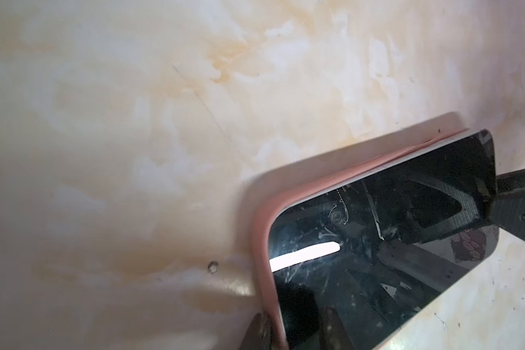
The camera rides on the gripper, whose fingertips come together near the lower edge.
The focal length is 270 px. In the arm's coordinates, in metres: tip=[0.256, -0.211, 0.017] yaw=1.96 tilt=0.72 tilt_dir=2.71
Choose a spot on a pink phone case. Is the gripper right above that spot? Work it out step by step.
Pink phone case: pixel (285, 199)
Going straight down, the gripper lands at: (291, 330)
Offset right in the picture ≈ -0.002 m
Offset up in the picture ≈ 0.043 m
Picture right, in the arm's axes = (cos(yaw), sin(yaw)) = (cos(1.96), sin(1.96)) = (-0.379, 0.925)
Picture up, in the arm's axes = (-sin(yaw), cos(yaw)) = (-0.925, -0.379)
Move = offset right * picture right + offset up * picture up = -0.002 * (-0.379, 0.925) + 0.043 * (-0.925, -0.379) = (-0.039, -0.018) m
Target = tip + move = (0.256, -0.211) + (-0.039, -0.018) = (0.217, -0.229) m
Distance to move = sqrt((-0.039)^2 + (-0.018)^2) = 0.043 m
Lined up (within 0.02 m)? 0.043 >= 0.02, so no
